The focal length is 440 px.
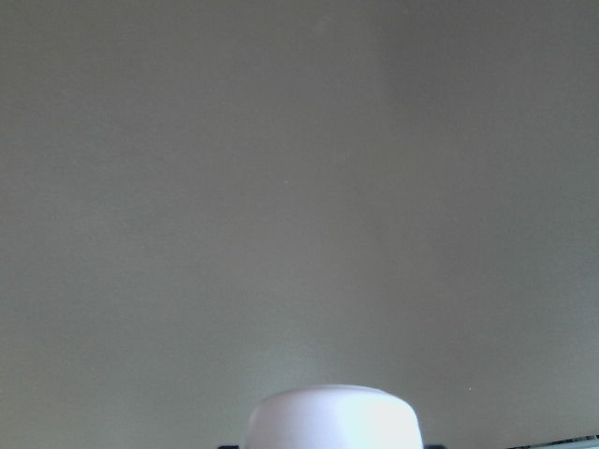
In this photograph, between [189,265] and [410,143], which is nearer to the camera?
[410,143]

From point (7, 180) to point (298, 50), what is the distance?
5.98 inches

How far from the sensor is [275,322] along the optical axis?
0.319 meters

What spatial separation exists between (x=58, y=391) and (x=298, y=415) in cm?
34.3

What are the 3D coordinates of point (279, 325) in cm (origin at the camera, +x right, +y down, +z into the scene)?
(-1.5, 7.3, 32.3)

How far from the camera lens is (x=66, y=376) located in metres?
0.361

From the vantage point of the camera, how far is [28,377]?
358mm

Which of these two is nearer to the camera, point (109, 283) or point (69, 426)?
point (109, 283)

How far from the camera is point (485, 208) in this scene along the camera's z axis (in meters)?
0.244

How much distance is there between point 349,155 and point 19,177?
15.9cm

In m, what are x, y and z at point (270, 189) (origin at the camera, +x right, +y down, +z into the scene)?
(-0.015, -0.019, 0.224)

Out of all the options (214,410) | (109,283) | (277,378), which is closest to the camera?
(109,283)

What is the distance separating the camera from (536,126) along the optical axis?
0.205 m

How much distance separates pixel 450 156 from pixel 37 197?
0.207 m

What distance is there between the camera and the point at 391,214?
24.4 centimetres

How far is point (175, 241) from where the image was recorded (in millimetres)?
248

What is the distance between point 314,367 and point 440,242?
17.4 cm

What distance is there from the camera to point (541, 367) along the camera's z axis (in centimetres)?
40.6

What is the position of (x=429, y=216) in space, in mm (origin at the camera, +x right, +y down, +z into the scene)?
(73, -6, 247)

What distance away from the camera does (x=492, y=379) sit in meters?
0.421

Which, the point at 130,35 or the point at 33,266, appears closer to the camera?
the point at 130,35

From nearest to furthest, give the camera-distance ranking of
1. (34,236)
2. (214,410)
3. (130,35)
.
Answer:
(130,35), (34,236), (214,410)

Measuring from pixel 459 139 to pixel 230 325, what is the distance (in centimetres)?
20.4
